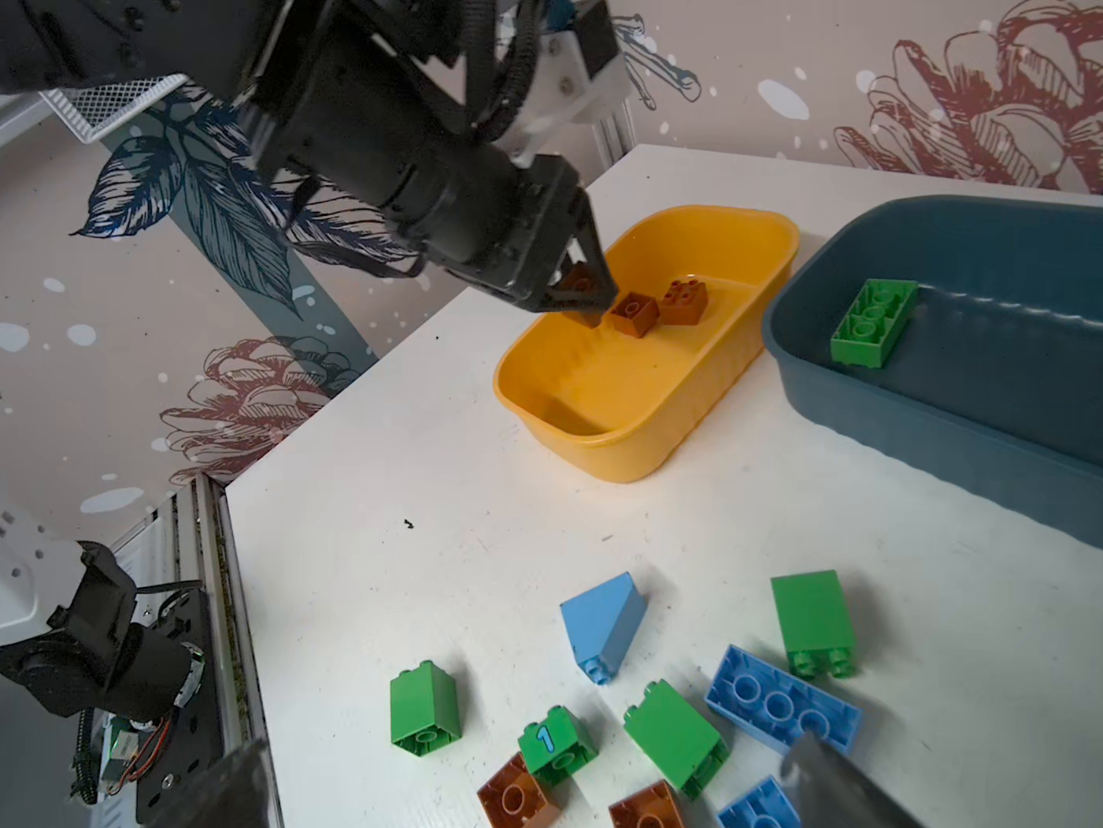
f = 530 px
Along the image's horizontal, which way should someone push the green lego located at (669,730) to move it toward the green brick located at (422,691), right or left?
left
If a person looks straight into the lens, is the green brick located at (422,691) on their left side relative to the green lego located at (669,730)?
no
